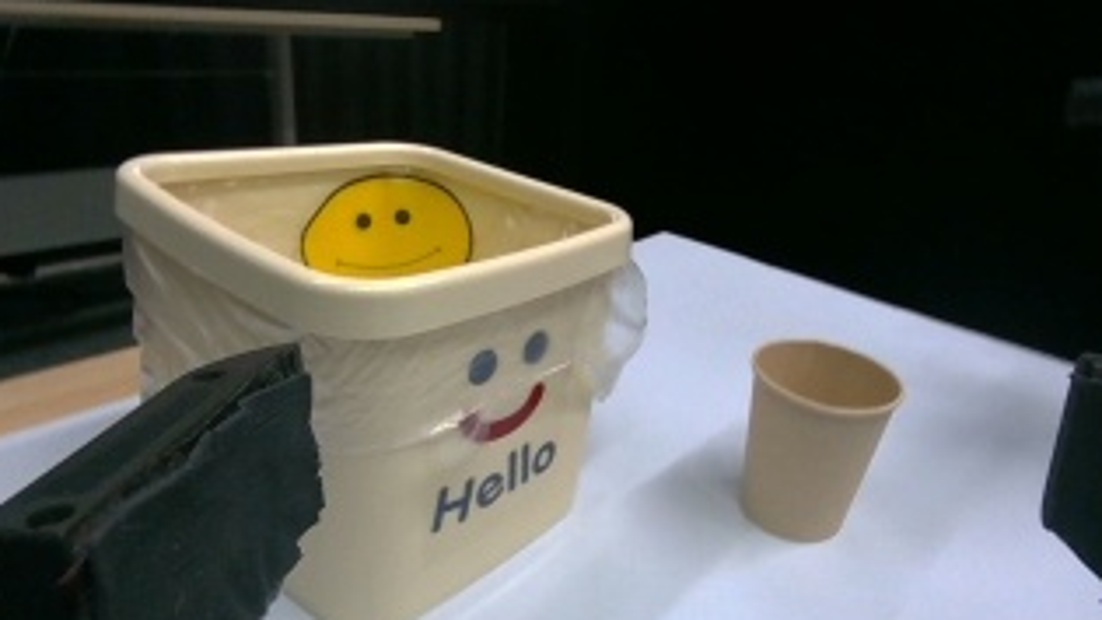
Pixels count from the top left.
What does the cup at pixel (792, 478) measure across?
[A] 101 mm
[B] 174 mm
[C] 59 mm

C

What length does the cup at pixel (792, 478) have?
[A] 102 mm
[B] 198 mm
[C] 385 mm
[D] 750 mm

A

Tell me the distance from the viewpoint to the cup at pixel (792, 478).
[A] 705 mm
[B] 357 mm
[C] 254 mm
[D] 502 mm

B

